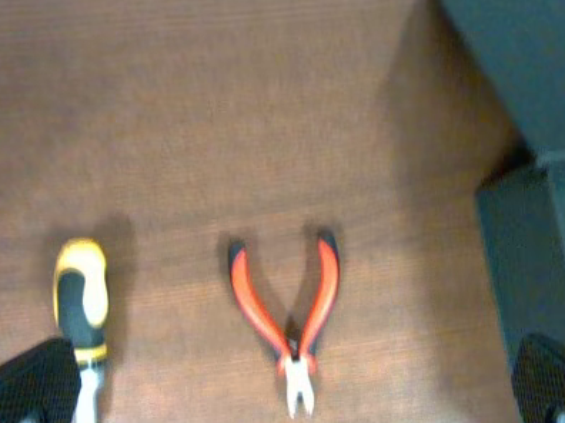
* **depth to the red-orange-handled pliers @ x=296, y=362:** 0.277 m
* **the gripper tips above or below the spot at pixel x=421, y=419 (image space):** Above
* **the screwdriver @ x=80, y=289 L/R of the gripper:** Left
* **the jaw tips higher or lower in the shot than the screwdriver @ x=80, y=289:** Lower
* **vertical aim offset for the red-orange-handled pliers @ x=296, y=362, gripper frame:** Down: 0.138 m
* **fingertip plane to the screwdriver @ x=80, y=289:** 0.139 m
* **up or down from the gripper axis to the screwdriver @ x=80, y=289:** Down
